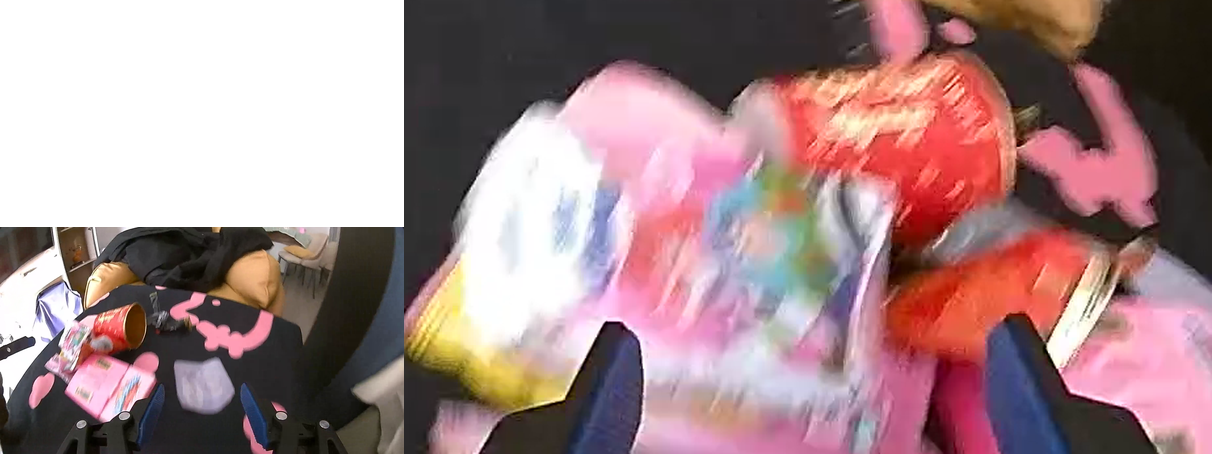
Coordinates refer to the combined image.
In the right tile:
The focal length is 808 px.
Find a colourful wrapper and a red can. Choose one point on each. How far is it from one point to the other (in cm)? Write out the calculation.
Colourful wrapper: at (767, 254), depth ≈ 21.4 cm
Red can: at (897, 137), depth ≈ 26.4 cm
Offset in the image plane ≈ 5.2 cm
Depth offset = 26.4 - 21.4 = 5.0 cm
Distance = sqrt(offset in the image plane^2 + depth offset^2) = sqrt(5.2^2 + 5.0^2) = 7.2 cm
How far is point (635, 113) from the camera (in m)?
0.245
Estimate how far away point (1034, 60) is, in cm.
51.1
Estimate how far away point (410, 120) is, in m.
0.241
